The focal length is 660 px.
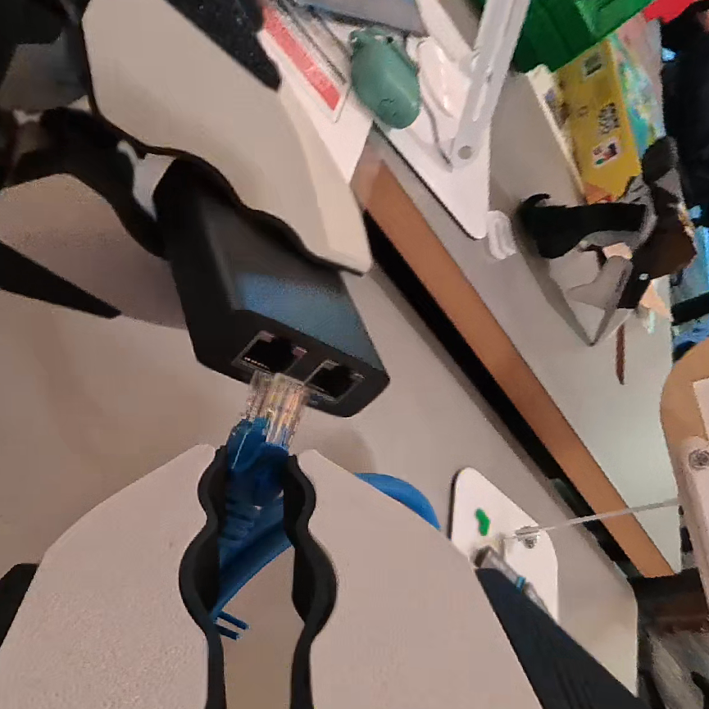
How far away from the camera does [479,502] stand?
0.538m

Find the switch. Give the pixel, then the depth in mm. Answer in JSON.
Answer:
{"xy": [266, 308], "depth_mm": 146}

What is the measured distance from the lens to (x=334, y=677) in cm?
7.2

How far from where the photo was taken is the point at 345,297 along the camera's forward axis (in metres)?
0.184

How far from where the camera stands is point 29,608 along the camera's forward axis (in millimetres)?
77

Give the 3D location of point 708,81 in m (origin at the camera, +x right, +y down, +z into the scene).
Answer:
(0.762, -0.563, 1.771)

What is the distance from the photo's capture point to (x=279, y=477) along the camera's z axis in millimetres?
137

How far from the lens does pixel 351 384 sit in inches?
6.64

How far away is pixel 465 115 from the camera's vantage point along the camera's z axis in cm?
54.3

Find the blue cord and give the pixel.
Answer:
[245, 504]

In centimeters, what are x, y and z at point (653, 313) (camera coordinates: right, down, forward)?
(38.6, -3.6, 97.4)

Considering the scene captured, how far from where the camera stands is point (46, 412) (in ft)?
0.910

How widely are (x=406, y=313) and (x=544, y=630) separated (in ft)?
1.569
